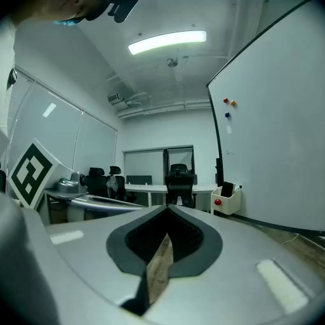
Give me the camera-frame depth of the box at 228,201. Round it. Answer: ~1 ft.
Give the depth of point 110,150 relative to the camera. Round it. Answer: ~8 ft.
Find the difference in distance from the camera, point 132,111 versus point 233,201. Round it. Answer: ~7 ft.
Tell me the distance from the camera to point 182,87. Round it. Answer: ~7 ft.
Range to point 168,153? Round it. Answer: ~9 ft.
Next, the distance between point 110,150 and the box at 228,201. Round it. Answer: ~9 ft.
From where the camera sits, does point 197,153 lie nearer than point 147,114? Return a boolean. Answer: True
